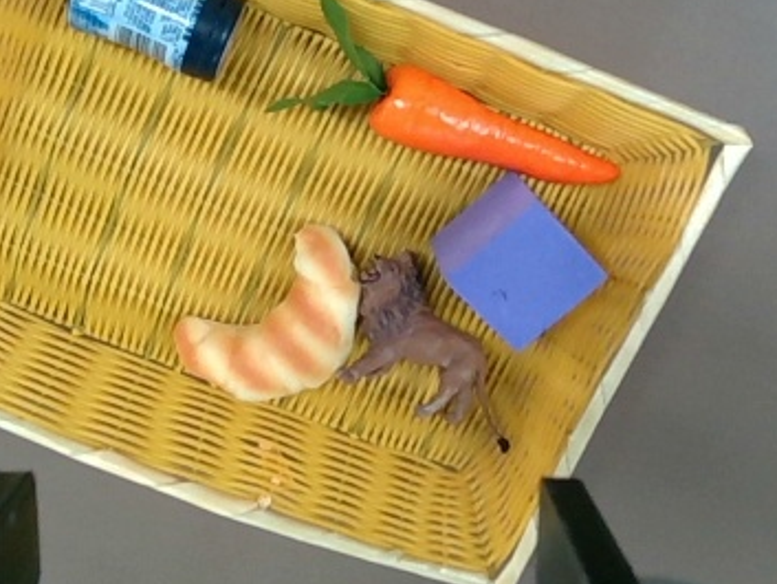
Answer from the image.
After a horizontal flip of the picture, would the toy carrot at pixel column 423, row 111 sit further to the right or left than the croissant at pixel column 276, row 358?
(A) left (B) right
A
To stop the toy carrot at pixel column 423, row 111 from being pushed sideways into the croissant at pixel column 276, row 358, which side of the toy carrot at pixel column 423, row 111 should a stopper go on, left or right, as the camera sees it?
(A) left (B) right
A
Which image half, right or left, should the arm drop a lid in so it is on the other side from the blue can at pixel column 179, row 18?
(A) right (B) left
A
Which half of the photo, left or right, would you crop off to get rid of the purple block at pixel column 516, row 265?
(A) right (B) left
A
